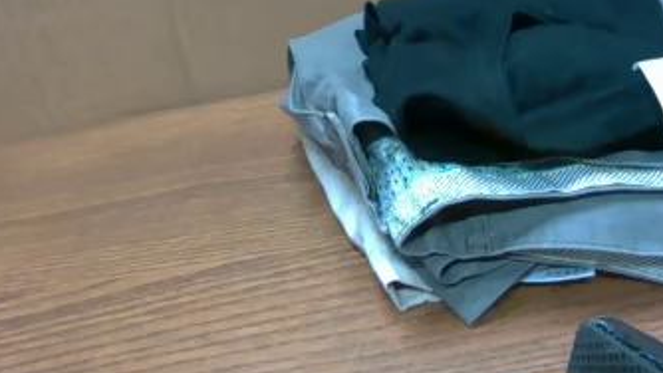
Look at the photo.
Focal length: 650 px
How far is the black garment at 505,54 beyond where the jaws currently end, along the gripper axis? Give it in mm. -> About 256 mm along the axis.
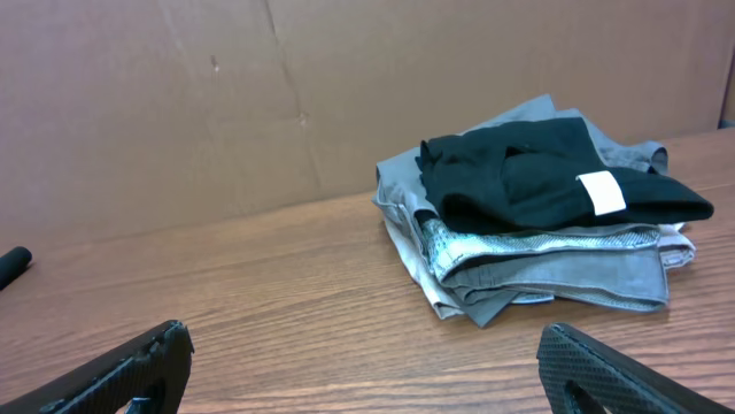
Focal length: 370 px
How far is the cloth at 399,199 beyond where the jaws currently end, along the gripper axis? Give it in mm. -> About 276 mm along the axis.
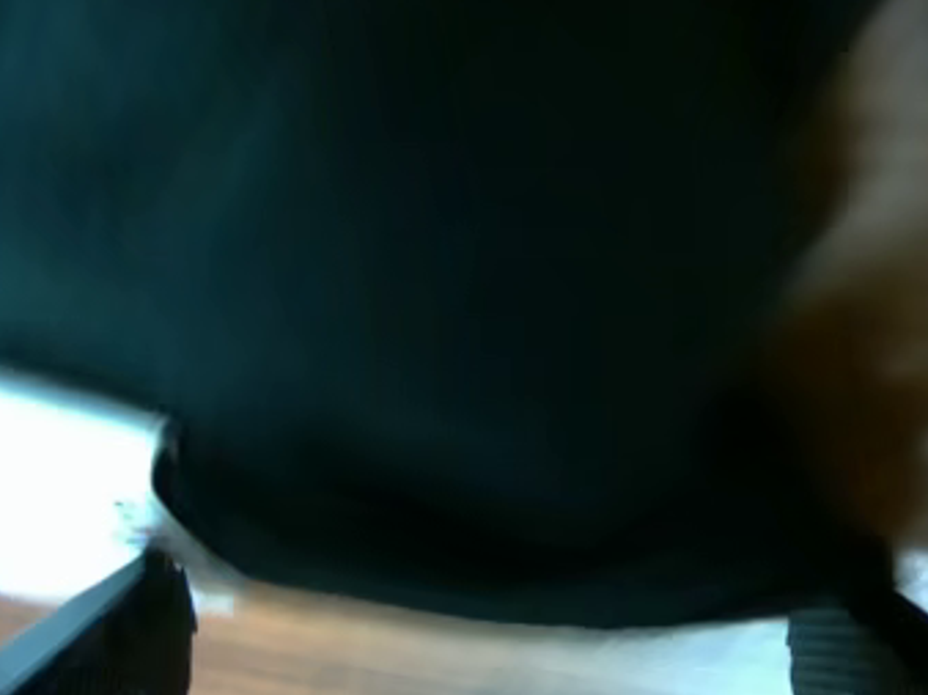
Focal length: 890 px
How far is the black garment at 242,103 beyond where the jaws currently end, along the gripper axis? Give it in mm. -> About 34 mm along the axis.
